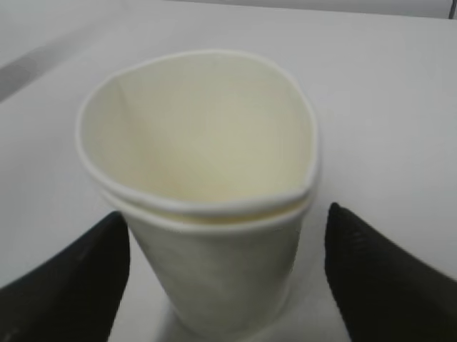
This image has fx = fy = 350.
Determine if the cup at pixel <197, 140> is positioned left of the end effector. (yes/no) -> Yes.
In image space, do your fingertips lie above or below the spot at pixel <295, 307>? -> The fingertips appear above the spot at pixel <295, 307> in the image.
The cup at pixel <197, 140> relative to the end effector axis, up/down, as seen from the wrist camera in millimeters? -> From the hand camera's perspective, the cup at pixel <197, 140> is offset from the gripper centerline by 19 mm up.
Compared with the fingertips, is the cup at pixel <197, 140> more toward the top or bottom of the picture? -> The cup at pixel <197, 140> is closer to the top edge than the fingertips.
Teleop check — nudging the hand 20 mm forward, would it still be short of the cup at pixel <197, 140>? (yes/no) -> Yes.
